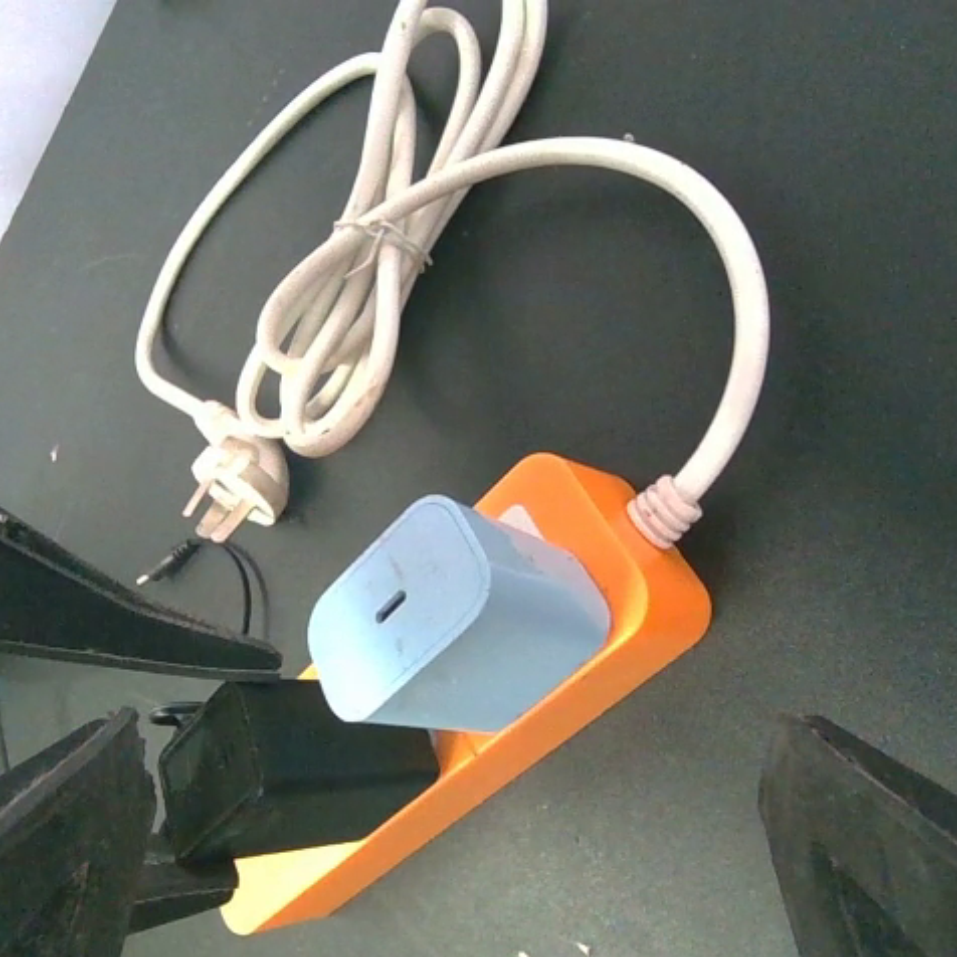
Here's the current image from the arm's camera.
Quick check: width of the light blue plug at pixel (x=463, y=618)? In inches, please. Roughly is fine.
approximately 2 inches
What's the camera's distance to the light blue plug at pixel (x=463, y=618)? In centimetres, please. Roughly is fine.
approximately 13 centimetres
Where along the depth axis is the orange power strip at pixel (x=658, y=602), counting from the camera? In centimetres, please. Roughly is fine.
approximately 16 centimetres
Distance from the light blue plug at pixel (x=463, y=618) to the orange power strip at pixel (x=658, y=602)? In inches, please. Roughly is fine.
approximately 2 inches
